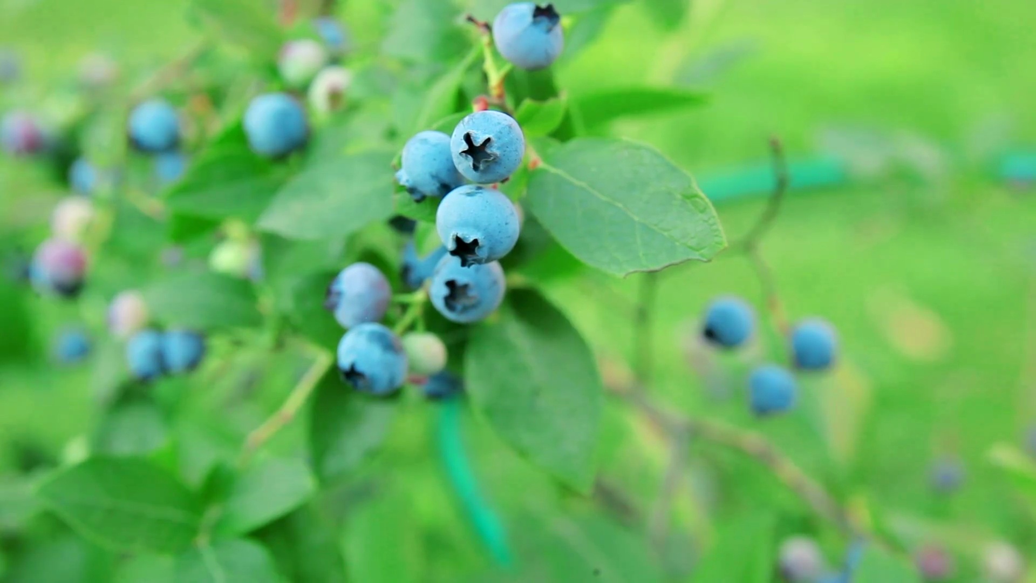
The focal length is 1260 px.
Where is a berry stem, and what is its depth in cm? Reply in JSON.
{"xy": [287, 407], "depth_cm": 28.8}
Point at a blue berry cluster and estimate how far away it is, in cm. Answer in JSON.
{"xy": [770, 377], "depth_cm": 33.1}
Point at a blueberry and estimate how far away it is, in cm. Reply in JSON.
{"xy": [477, 224], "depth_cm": 20.6}
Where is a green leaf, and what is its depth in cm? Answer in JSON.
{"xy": [539, 387], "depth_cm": 24.3}
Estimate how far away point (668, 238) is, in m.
0.210
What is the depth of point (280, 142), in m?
0.279
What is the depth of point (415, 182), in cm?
21.5
